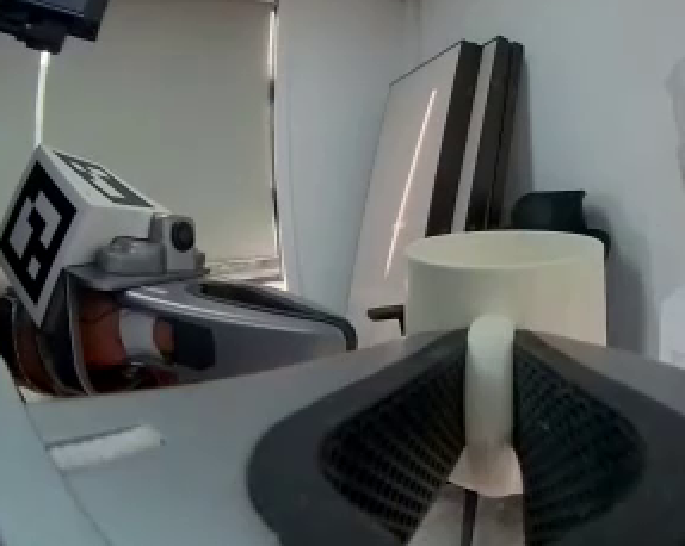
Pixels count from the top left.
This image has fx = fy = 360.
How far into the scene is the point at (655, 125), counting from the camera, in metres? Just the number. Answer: 0.747
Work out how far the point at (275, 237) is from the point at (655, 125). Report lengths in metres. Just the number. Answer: 2.377
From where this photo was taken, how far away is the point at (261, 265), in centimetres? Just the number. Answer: 269.0
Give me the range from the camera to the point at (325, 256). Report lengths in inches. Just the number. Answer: 101.5
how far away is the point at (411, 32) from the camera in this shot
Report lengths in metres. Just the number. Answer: 2.223
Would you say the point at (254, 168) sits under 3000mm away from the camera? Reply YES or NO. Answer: YES
